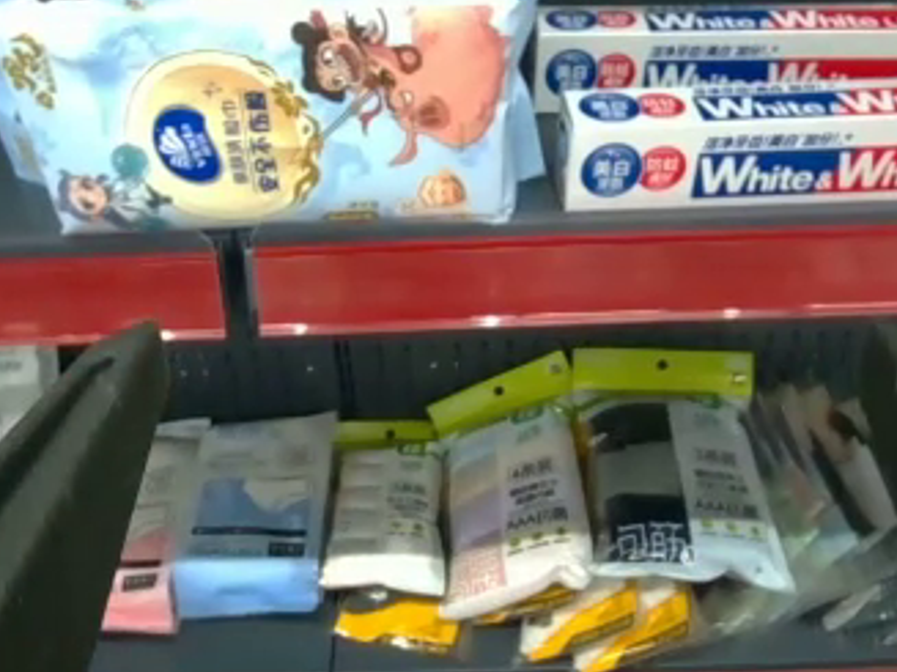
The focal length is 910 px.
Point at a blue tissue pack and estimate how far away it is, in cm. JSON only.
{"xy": [248, 560], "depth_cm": 74.4}
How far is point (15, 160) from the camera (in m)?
0.450
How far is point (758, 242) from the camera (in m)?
0.403
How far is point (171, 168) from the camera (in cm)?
38.1
